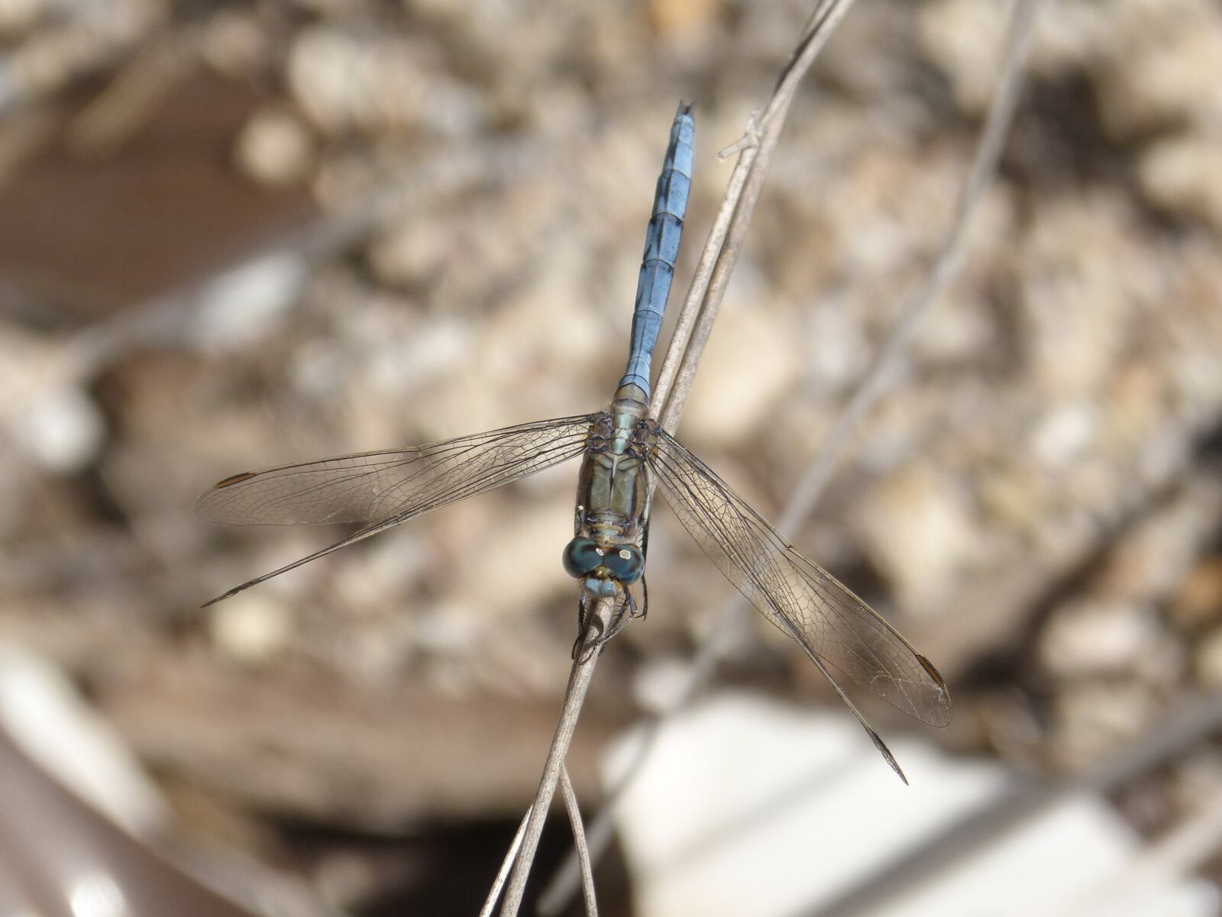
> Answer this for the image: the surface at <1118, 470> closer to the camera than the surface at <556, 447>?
No
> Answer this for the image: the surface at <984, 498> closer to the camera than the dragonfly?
No
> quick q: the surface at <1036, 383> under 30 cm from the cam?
Yes
